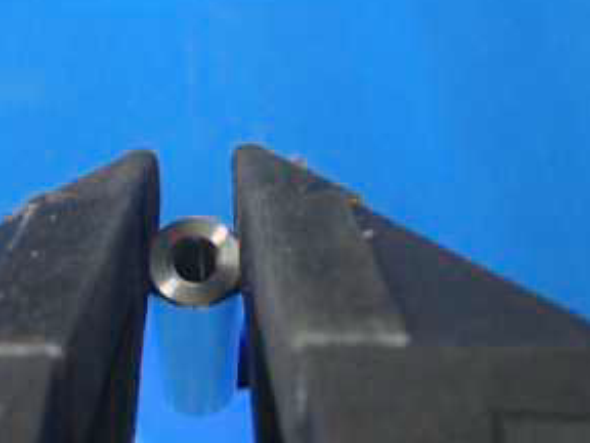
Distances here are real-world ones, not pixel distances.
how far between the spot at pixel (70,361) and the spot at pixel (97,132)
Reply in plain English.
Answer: Estimated: 22.3 cm.
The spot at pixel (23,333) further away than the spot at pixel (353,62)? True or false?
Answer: false
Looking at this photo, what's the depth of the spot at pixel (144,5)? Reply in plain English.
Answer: The spot at pixel (144,5) sits about 32.4 cm away.
